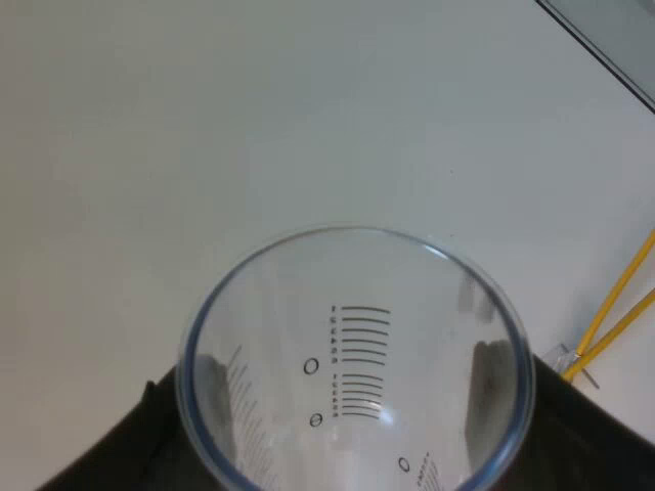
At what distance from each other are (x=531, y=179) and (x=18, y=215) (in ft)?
2.024

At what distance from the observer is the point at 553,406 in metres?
0.091

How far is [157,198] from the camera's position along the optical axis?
0.667 metres

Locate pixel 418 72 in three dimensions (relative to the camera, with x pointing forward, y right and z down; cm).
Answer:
(78.5, 10.4, -23.9)

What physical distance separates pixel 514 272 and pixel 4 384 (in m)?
0.606

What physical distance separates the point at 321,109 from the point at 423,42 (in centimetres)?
16.9

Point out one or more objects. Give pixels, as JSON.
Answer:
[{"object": "clear measuring glass", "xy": [353, 307]}, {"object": "yellow cables", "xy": [607, 305]}]

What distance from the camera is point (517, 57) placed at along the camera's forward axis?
815 mm

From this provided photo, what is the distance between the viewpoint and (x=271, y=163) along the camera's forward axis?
707 mm

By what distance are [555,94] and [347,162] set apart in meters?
0.309

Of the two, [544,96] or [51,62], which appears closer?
[51,62]

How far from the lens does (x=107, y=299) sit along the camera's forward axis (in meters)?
0.638

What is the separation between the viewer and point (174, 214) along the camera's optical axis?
2.189 feet

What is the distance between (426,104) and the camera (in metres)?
0.784

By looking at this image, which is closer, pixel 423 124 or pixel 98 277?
pixel 98 277

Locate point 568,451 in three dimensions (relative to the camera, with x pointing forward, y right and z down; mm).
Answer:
(80, 30, 24)

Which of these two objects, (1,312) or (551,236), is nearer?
(1,312)

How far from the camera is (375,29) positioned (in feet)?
2.549
